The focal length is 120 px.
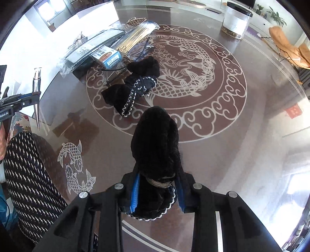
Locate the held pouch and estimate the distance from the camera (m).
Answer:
(156,143), 0.097 m

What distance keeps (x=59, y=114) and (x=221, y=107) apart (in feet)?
1.110

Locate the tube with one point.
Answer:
[36,89]

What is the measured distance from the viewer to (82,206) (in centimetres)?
5.2

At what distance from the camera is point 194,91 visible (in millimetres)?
186

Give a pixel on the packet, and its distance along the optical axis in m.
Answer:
(91, 48), 0.198 m

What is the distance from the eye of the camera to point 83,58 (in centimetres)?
19.7

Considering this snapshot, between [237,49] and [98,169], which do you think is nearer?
[98,169]

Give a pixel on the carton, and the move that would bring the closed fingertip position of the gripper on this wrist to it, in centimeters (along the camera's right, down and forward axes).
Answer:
[107,56], offset (-10.6, -19.9, 7.0)

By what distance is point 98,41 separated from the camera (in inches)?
8.07

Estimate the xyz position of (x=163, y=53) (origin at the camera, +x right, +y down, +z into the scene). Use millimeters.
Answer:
(13, -169, 214)

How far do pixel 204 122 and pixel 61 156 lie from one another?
279mm

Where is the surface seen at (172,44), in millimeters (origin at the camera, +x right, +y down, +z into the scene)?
(35, -204, 220)

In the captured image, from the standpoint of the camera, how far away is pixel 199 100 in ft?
0.596

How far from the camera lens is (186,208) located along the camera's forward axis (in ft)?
0.203

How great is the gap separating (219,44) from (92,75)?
325 mm

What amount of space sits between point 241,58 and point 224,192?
1.012ft

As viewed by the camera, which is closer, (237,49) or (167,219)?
(167,219)

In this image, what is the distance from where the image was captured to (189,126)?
0.571 ft

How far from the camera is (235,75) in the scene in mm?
188

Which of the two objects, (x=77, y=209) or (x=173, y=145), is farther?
(x=173, y=145)
